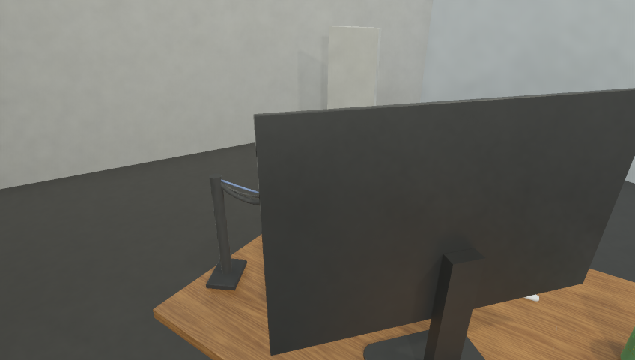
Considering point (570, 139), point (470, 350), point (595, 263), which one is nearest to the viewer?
point (570, 139)

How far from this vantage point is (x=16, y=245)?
2.090 meters

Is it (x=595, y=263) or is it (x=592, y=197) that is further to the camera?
(x=595, y=263)

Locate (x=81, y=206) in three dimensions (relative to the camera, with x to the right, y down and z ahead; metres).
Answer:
(-1.572, 0.177, 2.485)

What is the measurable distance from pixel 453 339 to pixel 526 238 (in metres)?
0.201

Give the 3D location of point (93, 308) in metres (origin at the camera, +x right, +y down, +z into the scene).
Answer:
(-1.006, 0.576, 1.670)

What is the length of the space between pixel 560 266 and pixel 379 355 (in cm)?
36.4

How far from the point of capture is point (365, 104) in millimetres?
2789

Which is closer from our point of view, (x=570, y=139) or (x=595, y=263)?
(x=570, y=139)

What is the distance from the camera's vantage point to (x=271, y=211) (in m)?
0.446

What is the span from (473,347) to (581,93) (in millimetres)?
502

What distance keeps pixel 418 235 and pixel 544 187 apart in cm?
20.8

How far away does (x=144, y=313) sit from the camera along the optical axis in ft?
5.396

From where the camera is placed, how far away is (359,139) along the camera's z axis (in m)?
0.438

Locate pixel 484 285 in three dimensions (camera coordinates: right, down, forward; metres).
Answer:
(0.278, 0.175, 0.618)

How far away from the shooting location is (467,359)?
2.312 ft

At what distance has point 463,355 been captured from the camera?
71.4cm

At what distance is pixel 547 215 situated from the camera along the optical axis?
58.7 cm

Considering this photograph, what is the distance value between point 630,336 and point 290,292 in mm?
663

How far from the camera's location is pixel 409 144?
46.0 cm

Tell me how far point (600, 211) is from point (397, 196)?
390 mm

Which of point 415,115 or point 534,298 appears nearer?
point 415,115

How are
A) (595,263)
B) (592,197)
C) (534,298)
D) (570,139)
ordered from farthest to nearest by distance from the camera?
(595,263)
(534,298)
(592,197)
(570,139)
